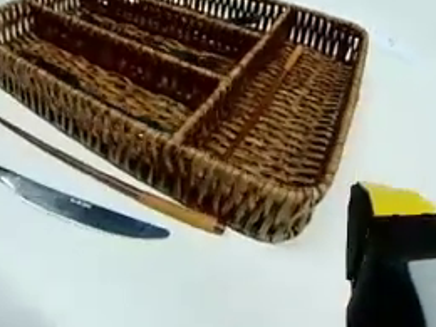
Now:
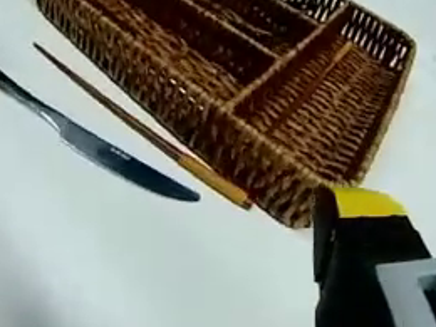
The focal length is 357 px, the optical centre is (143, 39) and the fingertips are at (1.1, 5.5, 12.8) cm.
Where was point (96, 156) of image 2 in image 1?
[55, 210]
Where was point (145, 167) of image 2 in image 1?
[106, 211]
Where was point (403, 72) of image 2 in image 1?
[358, 64]
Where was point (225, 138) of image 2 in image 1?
[180, 169]
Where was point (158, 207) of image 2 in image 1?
[125, 249]
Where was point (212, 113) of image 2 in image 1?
[160, 147]
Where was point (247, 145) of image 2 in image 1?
[203, 172]
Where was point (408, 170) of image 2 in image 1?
[385, 157]
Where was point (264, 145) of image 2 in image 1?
[218, 169]
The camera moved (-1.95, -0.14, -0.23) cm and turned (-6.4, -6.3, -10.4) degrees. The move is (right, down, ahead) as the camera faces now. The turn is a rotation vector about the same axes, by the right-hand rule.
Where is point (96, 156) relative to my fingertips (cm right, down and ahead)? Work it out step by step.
Match in image 1: (55, 210)
Lens distortion: too large to triangulate
Depth by eye ~ 23.0 cm
Right of the camera ~ -3.2 cm
Down from the camera ~ 8.0 cm
From the fingertips = (right, down, depth) - fingertips = (-3.2, 8.0, 23.0) - (1.1, 5.5, 12.8) = (-4.3, 2.5, 10.2) cm
Between the fingers? no
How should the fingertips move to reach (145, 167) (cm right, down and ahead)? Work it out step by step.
Match in image 1: (106, 211)
Lens distortion: too large to triangulate
Depth by eye ~ 23.0 cm
Right of the camera ~ 0.1 cm
Down from the camera ~ 8.7 cm
From the fingertips = (right, down, depth) - fingertips = (0.1, 8.7, 23.0) - (1.1, 5.5, 12.8) = (-1.0, 3.2, 10.2) cm
Between the fingers? no
